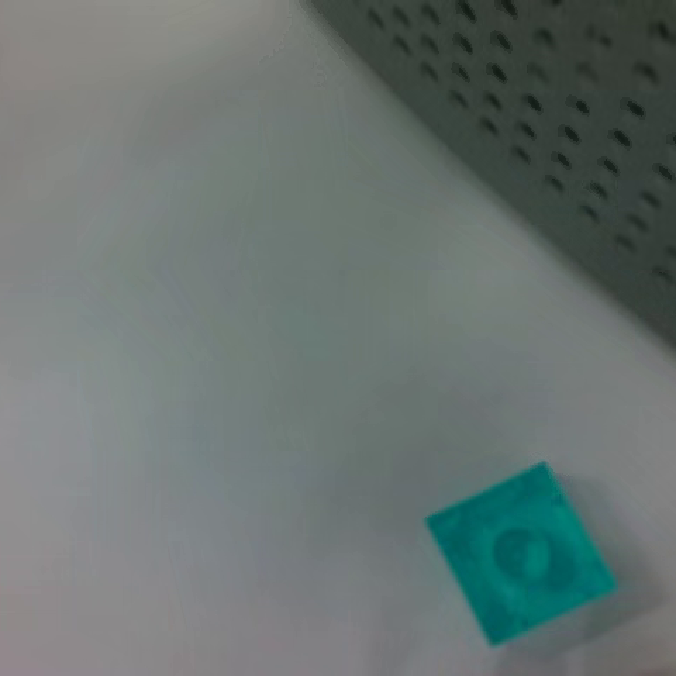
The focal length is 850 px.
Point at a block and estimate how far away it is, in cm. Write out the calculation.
Position in the image: (518, 549)
Edges: (460, 585), (580, 523)
Apparent size = sqrt((580 - 460)^2 + (585 - 523)^2) = 135 px
Actual size: about 3.2 cm
Distance from the camera = focal length * actual size / apparent size = 850 * 3.2 / 135 = 20.1 cm
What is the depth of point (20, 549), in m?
0.233
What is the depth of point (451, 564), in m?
0.207
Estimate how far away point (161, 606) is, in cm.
22.2
